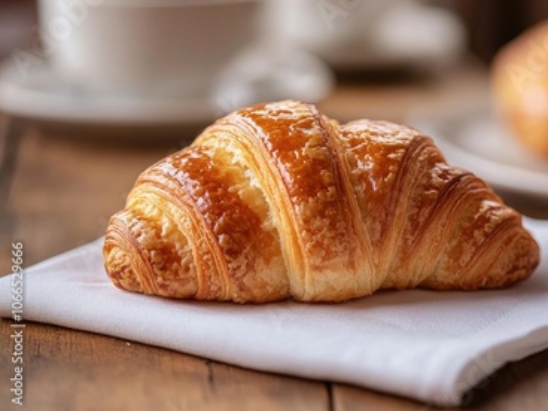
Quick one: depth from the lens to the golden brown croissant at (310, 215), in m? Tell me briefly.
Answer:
Maybe 0.594 meters.
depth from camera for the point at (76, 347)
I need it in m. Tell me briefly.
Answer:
Estimated at 0.583 meters.
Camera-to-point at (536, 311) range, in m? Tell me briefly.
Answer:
0.602 meters, roughly.
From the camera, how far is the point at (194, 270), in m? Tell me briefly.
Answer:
That's 0.596 meters.
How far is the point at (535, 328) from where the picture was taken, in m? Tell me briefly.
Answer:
Its depth is about 0.582 meters.
